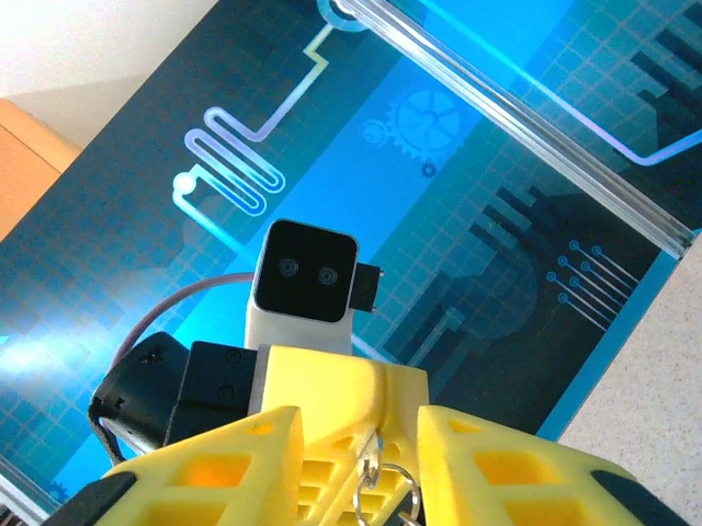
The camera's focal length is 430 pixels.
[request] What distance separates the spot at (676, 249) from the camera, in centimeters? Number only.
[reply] 76.8
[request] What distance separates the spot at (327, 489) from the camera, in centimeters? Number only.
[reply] 11.1
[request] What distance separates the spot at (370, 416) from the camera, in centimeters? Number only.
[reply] 10.0
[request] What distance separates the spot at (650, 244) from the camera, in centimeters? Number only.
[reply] 79.2
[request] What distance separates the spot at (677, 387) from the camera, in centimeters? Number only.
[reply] 53.2
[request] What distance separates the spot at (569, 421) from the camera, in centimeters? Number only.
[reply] 67.4
